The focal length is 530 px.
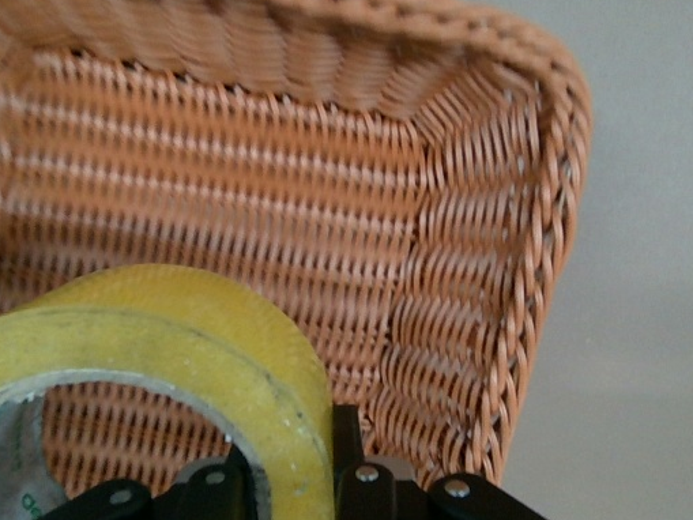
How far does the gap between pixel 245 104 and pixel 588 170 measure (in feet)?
0.521

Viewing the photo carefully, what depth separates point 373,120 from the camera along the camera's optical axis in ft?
0.731

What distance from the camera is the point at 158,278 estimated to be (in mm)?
133

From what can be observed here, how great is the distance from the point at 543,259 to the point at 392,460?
0.082 m

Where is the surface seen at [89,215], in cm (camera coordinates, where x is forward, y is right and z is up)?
(21.4, -10.6, 1.8)

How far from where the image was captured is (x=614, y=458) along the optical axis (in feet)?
0.874

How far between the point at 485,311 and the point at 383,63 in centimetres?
9.8

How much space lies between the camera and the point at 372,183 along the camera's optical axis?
0.740 ft

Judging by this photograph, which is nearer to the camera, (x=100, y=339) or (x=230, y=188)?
(x=100, y=339)

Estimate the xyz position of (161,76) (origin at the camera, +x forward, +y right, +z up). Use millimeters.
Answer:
(210, -75, 75)

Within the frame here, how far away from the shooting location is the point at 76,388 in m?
0.226

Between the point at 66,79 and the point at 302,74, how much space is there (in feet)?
0.314

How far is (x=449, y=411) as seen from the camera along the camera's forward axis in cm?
20.2

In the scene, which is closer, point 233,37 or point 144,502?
point 144,502

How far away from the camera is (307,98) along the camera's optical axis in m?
0.215

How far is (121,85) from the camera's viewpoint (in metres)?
0.208

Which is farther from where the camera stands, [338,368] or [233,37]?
[338,368]
